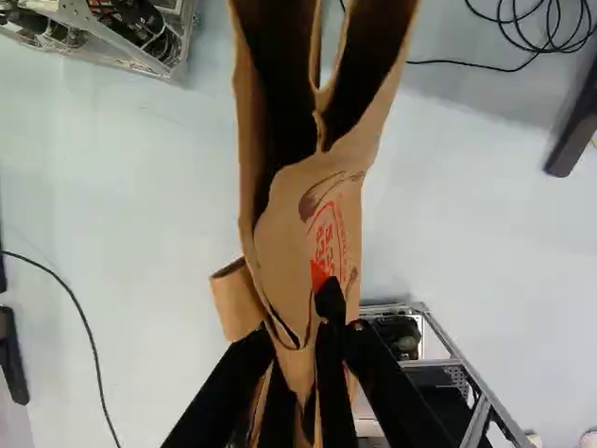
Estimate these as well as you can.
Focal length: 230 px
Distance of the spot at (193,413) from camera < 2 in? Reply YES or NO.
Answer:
NO
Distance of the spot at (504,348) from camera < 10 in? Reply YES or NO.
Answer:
NO
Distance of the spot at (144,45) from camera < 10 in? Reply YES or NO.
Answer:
NO
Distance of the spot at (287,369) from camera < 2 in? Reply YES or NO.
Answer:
NO
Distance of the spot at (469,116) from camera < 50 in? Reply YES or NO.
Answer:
YES
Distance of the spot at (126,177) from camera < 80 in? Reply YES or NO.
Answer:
YES
